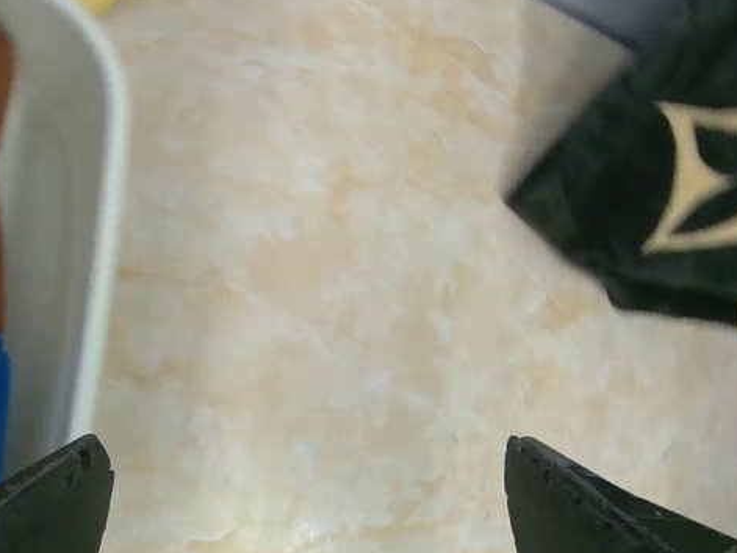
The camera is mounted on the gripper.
The off-center distance of the bin near <61, 226> from the gripper centerline is 12.5 cm left.
Depth-wise, along the approach, the bin near <61, 226> lies in front of the fingers by 19.4 cm.
